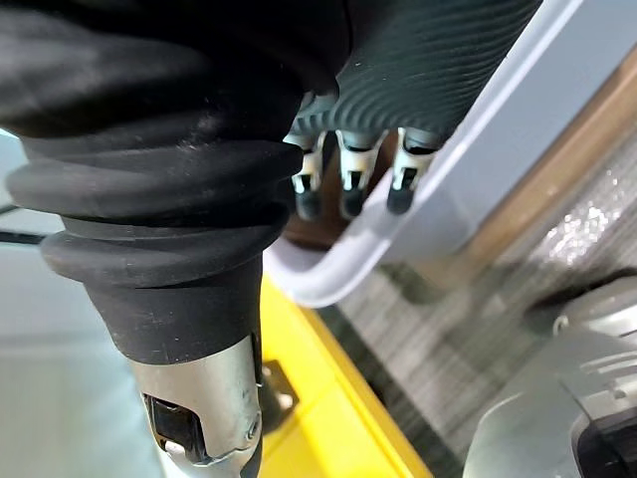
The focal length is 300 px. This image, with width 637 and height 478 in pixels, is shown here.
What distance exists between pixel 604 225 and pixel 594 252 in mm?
42

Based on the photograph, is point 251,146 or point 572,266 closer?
point 251,146

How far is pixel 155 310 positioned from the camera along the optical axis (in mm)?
62

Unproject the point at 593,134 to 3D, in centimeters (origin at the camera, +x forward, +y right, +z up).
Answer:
(41.3, 39.2, 16.2)

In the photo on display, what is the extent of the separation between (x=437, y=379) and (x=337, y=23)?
678mm

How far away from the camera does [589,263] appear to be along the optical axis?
45.9 centimetres

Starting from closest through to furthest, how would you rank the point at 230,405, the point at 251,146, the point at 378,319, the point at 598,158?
1. the point at 251,146
2. the point at 230,405
3. the point at 598,158
4. the point at 378,319

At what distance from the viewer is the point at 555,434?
0.554 feet

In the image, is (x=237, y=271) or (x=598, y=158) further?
(x=598, y=158)

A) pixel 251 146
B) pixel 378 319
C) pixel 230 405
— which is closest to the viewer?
pixel 251 146

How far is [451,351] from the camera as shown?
592 millimetres

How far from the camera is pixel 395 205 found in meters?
0.171

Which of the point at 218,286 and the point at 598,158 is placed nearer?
the point at 218,286

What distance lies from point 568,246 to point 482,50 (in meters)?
0.550

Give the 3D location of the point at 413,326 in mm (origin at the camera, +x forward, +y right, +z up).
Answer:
(642, 217, -159)

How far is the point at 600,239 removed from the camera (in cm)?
45.1

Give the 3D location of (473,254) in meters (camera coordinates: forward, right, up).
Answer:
(0.549, 0.295, -0.005)

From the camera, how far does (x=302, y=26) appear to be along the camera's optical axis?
0.049 meters

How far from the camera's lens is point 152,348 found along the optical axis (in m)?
0.067

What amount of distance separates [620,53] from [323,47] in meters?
0.462

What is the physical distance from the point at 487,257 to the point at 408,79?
551 mm

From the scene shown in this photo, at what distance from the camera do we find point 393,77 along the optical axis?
75 millimetres

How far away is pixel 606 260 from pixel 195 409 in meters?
0.598
